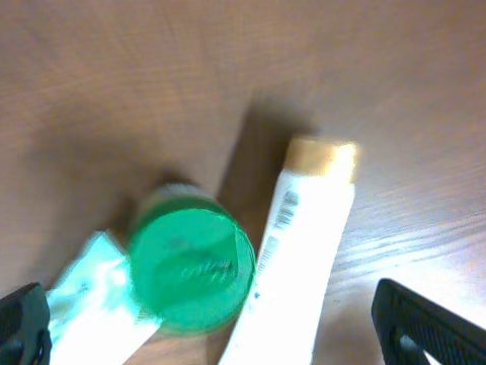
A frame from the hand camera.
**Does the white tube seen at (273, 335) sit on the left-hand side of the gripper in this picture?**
no

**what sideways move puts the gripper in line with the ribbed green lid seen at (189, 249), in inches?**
left by 0.4 inches

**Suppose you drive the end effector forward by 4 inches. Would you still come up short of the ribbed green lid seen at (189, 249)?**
no

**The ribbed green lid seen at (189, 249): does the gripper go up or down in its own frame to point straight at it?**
down

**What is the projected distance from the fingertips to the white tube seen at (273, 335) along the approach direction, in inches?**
roughly 3.3 inches

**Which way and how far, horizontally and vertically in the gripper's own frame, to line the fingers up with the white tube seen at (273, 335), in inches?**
right by 1.7 inches, then down by 4.7 inches

